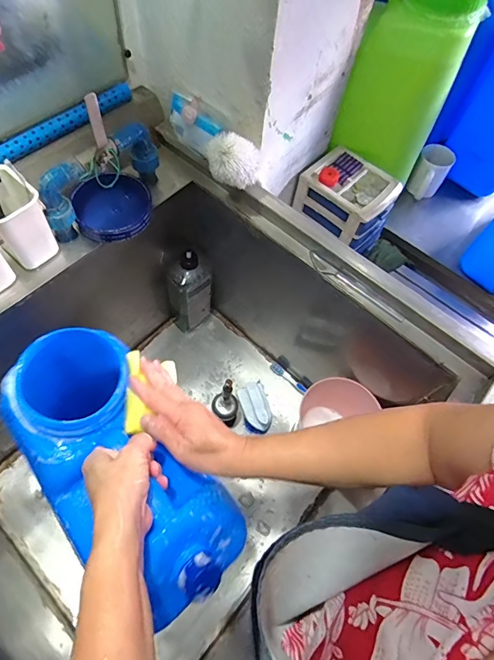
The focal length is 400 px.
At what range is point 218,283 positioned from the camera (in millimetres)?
913

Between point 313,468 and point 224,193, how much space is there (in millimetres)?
458

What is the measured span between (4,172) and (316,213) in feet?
1.859

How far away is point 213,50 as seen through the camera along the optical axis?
1.790ft

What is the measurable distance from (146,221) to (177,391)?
0.919ft

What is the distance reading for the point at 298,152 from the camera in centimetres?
73.9

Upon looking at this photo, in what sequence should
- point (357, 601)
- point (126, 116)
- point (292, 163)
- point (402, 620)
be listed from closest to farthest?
point (402, 620) < point (357, 601) < point (126, 116) < point (292, 163)

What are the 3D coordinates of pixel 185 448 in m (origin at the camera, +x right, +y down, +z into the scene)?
(-0.064, 0.123, 0.427)

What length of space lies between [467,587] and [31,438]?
0.412 meters

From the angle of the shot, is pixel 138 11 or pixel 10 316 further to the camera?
pixel 10 316

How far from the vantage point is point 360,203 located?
0.765 m

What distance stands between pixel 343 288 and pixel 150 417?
0.332 meters

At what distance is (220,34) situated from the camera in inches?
20.41

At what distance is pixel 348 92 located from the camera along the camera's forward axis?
2.590 ft

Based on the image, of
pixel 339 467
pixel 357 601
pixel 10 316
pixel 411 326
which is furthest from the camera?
pixel 10 316

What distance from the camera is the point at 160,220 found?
0.729 meters

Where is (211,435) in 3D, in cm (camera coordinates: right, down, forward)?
(-3.8, 11.1, 43.2)

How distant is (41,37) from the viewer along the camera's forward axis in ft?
1.647

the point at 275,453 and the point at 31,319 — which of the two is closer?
the point at 275,453

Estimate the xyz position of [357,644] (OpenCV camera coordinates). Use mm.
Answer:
(66, 189, 256)

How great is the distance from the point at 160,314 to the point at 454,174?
3.120 feet

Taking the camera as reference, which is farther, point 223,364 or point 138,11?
point 223,364

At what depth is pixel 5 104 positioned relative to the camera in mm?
526
